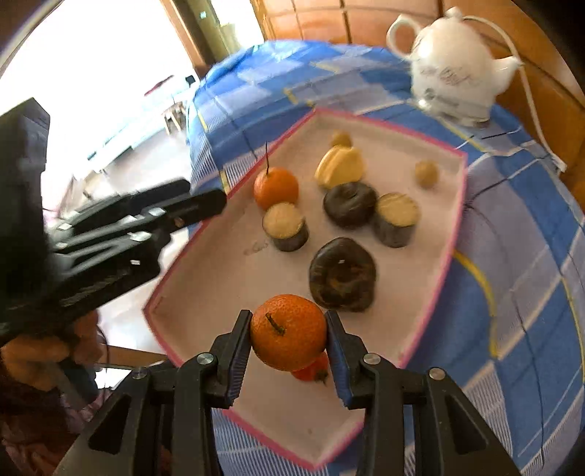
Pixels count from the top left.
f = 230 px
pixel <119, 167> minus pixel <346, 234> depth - 1.500 m
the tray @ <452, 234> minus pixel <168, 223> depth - 0.028 m
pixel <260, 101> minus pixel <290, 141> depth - 0.089 m
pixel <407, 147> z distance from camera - 0.201 m
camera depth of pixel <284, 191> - 0.185 m
